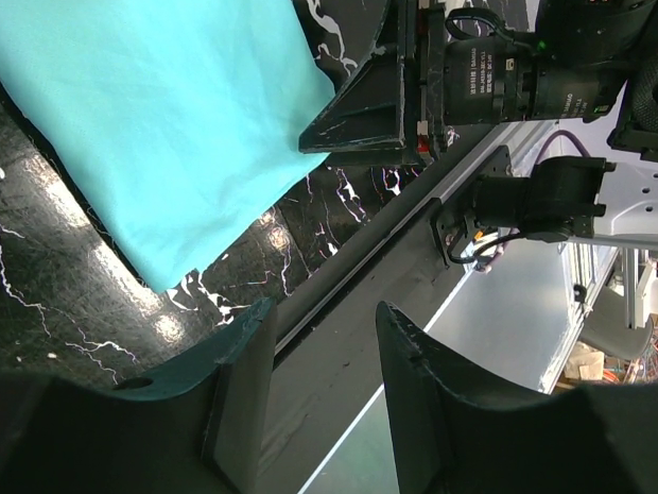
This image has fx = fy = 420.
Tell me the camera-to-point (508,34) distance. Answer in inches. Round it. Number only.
10
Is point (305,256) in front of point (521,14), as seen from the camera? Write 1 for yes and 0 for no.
1
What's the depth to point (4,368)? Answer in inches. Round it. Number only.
9
